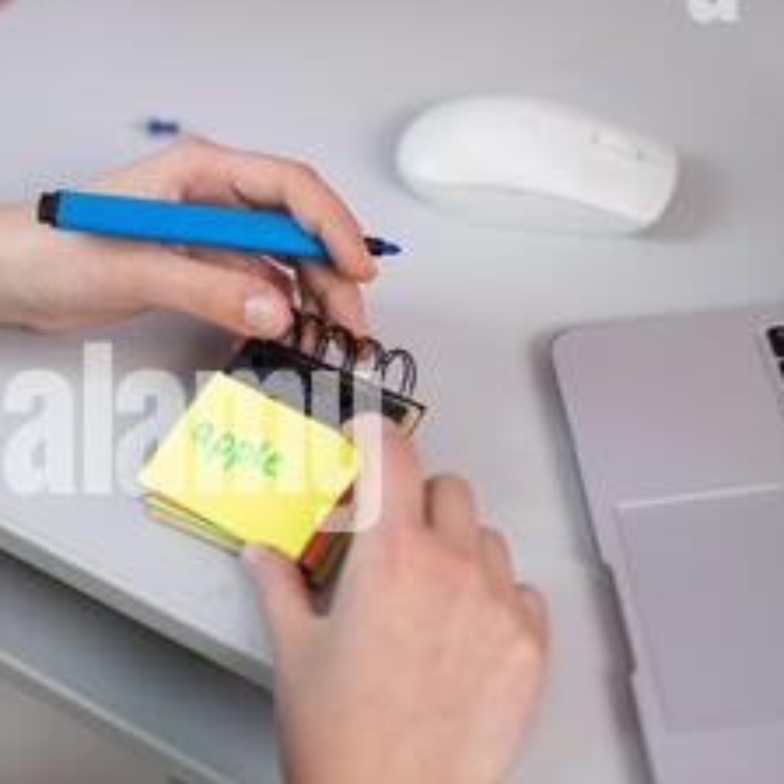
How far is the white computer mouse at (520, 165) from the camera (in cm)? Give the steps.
Endpoints: (396, 139), (676, 194)
Real size ≈ 13.2 cm
Size in pixels = sqrt((676 - 396)^2 + (194 - 139)^2) = 285 px
Focal length ≈ 1440 px
Depth = focal length * real size / size in pixels = 1440 * 13.2 / 285 = 66.7 cm
